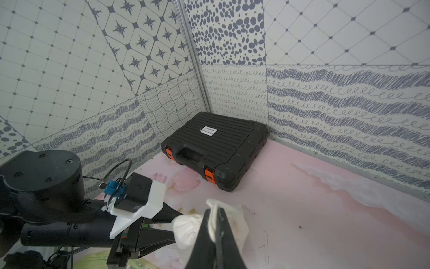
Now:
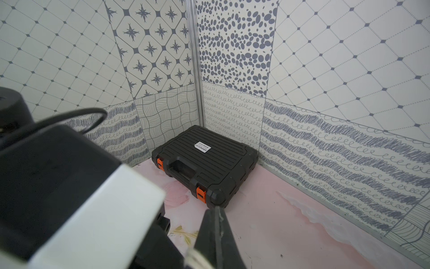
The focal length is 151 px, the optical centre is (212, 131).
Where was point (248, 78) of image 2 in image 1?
[245, 47]
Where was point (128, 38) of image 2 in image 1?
[118, 35]
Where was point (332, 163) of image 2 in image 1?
[351, 120]
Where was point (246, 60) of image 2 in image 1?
[239, 27]
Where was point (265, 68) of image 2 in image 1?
[259, 30]
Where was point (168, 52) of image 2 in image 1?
[160, 42]
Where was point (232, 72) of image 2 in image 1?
[228, 47]
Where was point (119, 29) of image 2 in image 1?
[108, 28]
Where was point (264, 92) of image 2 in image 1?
[263, 58]
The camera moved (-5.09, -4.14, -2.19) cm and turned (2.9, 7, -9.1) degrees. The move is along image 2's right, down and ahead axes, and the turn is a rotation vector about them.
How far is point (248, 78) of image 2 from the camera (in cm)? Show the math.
In image 1: (245, 47)
Lens distortion: small, but non-square pixels can throw off triangulation
Depth by eye ≈ 57.6 cm
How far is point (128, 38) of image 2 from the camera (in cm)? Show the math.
In image 1: (118, 35)
Lens distortion: small, but non-square pixels can throw off triangulation
Depth by eye ≈ 55.5 cm
